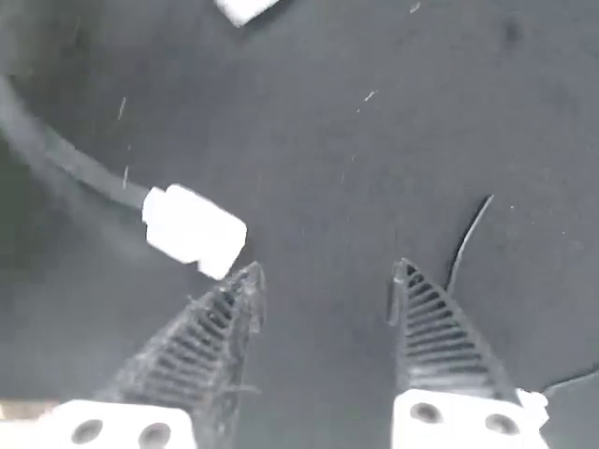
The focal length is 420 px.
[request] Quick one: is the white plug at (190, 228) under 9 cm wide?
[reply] yes
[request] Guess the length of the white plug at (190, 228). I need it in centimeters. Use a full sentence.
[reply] The length of the white plug at (190, 228) is about 6.0 cm.
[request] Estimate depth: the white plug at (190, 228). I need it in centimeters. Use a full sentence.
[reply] The distance from the camera to the white plug at (190, 228) is 23.3 cm.
